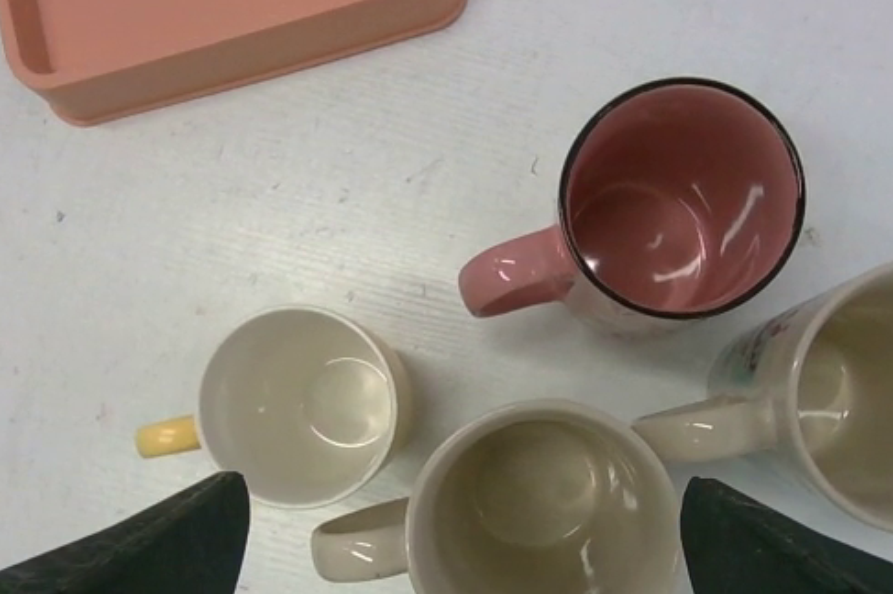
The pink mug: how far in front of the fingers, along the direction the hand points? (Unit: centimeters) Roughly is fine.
22cm.
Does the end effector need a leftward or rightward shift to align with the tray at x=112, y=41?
Left.
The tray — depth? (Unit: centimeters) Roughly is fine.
37cm.
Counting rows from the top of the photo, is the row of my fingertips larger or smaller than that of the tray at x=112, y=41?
Larger.
